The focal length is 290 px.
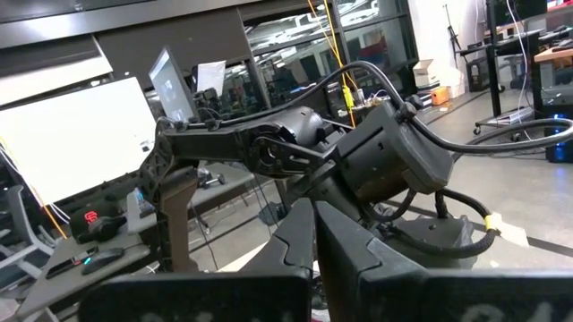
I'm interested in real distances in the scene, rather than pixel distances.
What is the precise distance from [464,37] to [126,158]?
498.5 centimetres

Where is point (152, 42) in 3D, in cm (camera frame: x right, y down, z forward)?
(-151.4, -128.1, 311.5)

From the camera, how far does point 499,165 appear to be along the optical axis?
8.525 feet

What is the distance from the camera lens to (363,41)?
451.0 centimetres

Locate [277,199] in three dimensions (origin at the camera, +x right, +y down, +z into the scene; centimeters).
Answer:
(-17.2, 44.9, 330.5)

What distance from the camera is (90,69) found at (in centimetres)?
286.1

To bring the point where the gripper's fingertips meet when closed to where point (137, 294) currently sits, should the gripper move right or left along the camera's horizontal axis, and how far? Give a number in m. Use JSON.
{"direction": "left", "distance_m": 0.029}

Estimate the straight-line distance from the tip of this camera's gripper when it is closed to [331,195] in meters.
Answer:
0.14

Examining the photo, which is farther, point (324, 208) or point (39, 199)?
point (39, 199)

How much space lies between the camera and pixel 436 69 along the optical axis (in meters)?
4.72

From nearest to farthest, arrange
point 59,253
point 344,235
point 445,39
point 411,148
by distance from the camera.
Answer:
1. point 344,235
2. point 411,148
3. point 59,253
4. point 445,39

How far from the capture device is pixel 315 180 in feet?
0.81

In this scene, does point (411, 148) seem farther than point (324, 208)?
Yes

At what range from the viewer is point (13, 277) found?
227.7 cm

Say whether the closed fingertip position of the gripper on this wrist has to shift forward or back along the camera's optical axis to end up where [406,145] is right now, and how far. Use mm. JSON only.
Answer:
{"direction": "forward", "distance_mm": 93}

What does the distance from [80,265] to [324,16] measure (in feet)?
13.95

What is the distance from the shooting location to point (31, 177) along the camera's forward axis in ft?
8.29

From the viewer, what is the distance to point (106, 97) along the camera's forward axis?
2.82 meters

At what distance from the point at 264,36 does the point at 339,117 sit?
181.2 centimetres

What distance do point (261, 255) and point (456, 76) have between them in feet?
18.13

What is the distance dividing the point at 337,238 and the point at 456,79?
5517 millimetres

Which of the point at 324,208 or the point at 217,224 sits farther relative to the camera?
the point at 217,224

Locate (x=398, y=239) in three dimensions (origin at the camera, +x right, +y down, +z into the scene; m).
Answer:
(0.089, 0.066, 0.241)

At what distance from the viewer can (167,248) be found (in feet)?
1.60

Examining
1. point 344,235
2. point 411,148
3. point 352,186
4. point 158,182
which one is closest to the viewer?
point 344,235

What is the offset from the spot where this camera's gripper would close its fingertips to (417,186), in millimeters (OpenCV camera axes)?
(81, 0, 101)

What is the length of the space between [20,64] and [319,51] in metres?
3.38
